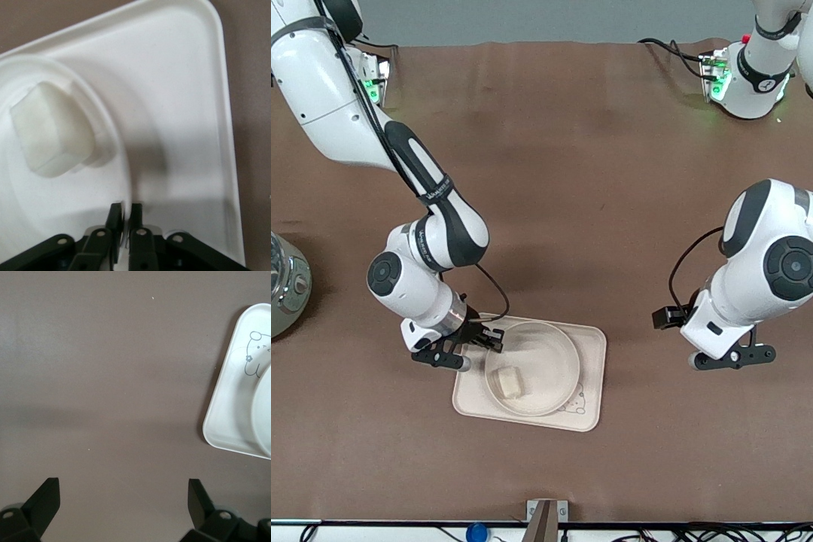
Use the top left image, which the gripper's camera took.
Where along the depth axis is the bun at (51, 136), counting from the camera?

15.3 centimetres

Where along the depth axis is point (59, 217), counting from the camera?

20.1 centimetres

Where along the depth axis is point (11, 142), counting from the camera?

22.0 centimetres

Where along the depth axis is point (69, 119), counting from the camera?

15.9 centimetres

